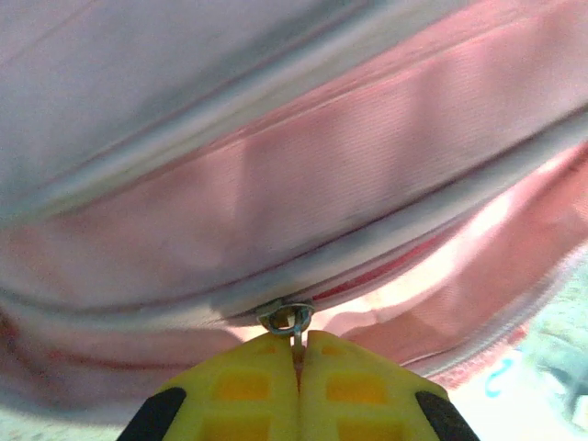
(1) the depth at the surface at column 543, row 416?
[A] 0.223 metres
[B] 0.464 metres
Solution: A
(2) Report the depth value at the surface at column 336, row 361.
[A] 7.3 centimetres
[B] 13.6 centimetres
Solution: A
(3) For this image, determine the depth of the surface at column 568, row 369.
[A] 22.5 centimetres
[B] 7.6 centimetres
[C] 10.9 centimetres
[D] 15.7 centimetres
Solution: A
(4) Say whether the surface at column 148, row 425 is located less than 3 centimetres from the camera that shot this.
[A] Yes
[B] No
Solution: B
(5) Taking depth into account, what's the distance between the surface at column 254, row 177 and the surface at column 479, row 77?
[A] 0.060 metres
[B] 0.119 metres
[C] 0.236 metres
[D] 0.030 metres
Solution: A
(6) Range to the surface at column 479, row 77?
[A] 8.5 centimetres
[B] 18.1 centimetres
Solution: A
